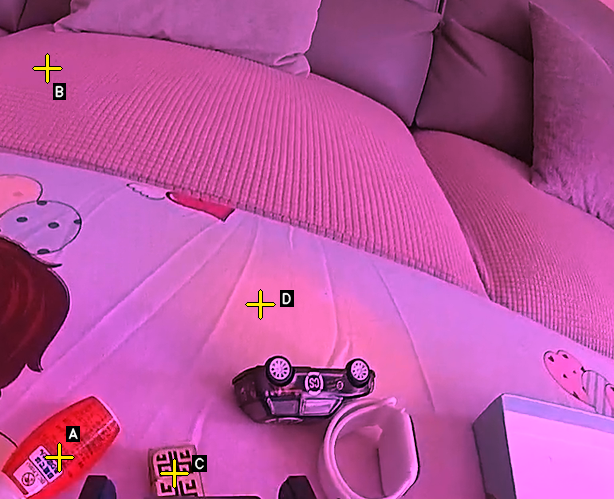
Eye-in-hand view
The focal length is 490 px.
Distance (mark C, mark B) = 53.8cm
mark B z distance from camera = 52.2cm
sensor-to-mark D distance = 29.5cm
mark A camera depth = 16.1cm
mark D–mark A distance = 15.7cm
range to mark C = 18.1cm
